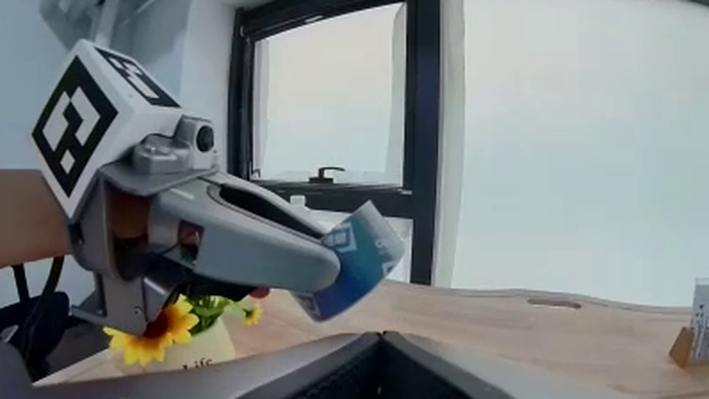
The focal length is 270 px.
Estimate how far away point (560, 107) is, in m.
0.755
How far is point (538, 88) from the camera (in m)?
0.770
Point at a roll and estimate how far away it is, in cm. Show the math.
Position in the image: (362, 253)
Edges: (323, 239), (370, 291)
Size in the image = √((370 - 323)² + (291 - 239)²) = 70 px
Real size ≈ 4.0 cm
Distance from the camera = focal length × real size / size in the image = 270 × 4.0 / 70 = 15.4 cm
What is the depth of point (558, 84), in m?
0.744
